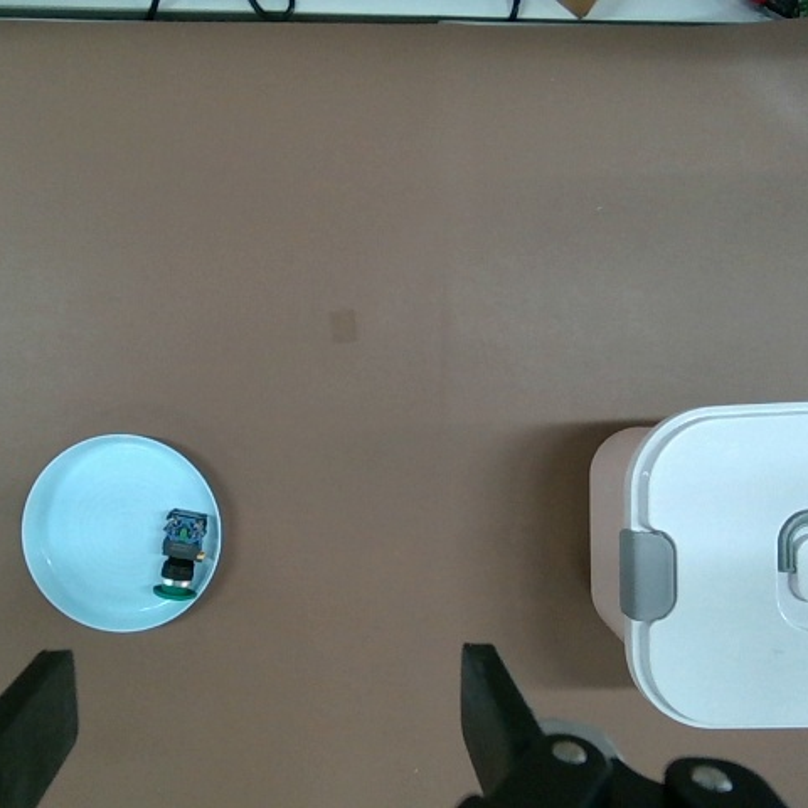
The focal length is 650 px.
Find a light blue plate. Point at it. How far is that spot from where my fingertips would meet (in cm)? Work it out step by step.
Where the fingertips would meet: pixel (272, 657), depth ~ 16.4 cm
Light blue plate: pixel (96, 509), depth ~ 61.2 cm
Forward = object depth - fingertip depth = 61.2 - 16.4 = 44.8 cm
Right of the fingertips ~ -19.3 cm
Down from the fingertips ~ 3.0 cm
Distance = sqrt(forward**2 + right**2 + down**2) = sqrt(44.8**2 + (-19.3)**2 + 3.0**2) = 48.9 cm
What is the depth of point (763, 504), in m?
0.46
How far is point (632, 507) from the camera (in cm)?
46.9
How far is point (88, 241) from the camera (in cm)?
61.0
